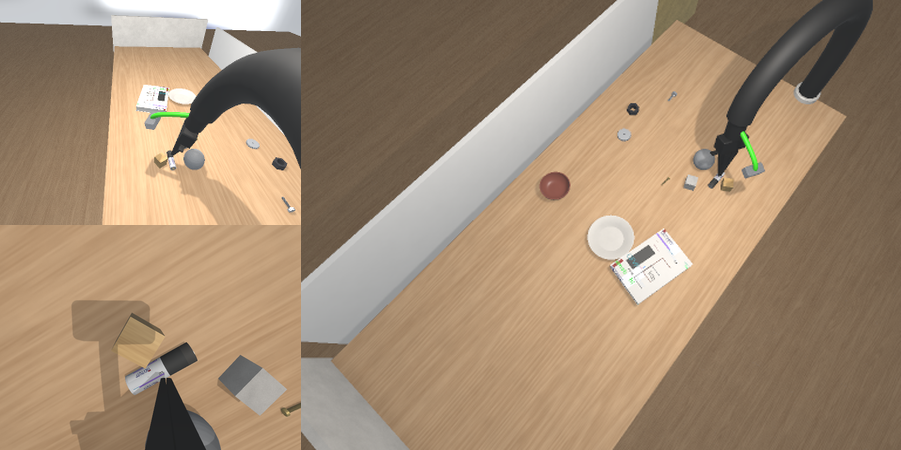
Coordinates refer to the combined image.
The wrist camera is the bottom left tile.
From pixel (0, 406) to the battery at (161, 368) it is 173 millimetres.
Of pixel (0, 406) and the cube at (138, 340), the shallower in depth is the cube at (138, 340).
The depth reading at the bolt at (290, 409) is 202 millimetres.
